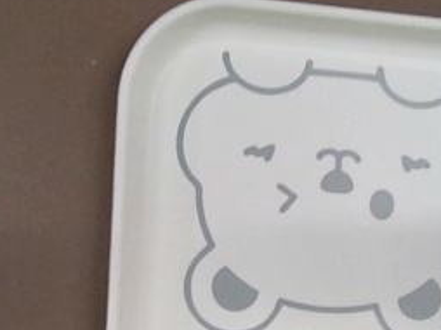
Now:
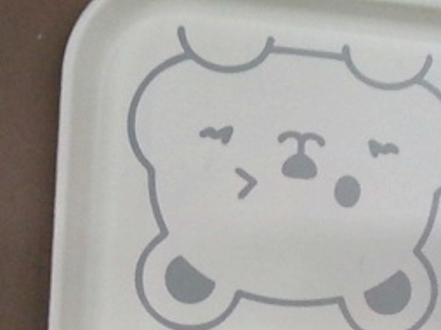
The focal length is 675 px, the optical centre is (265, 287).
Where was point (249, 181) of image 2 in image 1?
[289, 196]
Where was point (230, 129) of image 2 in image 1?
[271, 147]
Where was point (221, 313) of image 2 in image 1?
[264, 320]
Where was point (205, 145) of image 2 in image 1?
[249, 162]
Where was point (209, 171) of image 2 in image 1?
[252, 186]
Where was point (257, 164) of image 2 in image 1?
[297, 179]
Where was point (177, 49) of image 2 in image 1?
[223, 73]
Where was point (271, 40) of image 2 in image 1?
[310, 63]
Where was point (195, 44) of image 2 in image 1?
[239, 68]
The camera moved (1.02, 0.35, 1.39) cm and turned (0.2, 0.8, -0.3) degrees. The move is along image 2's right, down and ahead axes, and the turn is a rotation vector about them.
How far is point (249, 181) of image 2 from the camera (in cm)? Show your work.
Match in image 1: (289, 196)
Lens distortion: small
Without the rotation = (289, 196) rotated by (-0.2, -0.8, 0.3) degrees = (280, 199)
Parallax in x = 280 - 249 = 31 px
Pixels from centre = 280 - 265 = 15 px
Depth = (focal length × move right - pixels from centre × move ahead) / parallax = (675 × 1.02 - 15 × 1.39) / 31 = (688.5 - 20.85) / 31 = 667.65 / 31 = 21.5 cm
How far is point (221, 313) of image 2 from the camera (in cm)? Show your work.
Match in image 1: (264, 320)
Lens distortion: small
Without the rotation = (264, 320) rotated by (-0.2, -0.8, 0.3) degrees = (254, 322)
Parallax in x = 254 - 221 = 33 px
Pixels from centre = 254 - 265 = -11 px
Depth = (focal length × move right - pixels from centre × move ahead) / parallax = (675 × 1.02 - (-11) × 1.39) / 33 = (688.5 - (-15.29)) / 33 = 703.79 / 33 = 21.3 cm
